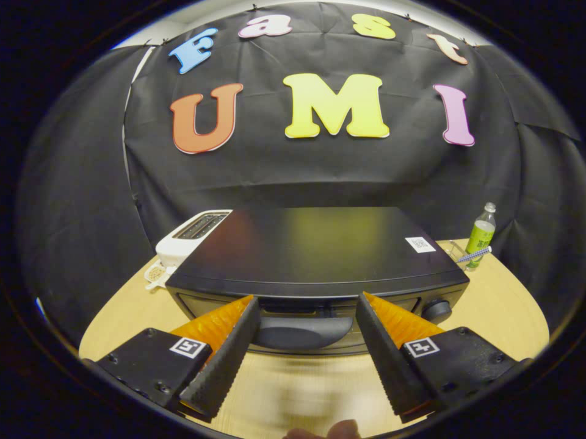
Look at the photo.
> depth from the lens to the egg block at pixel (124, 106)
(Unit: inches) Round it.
No egg block in view, so I can't say.
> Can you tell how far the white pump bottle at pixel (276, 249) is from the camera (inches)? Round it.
I don't see the white pump bottle anywhere in the frame.
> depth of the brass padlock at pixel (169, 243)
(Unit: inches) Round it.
I can't answer that: there isn't a brass padlock in the photo.
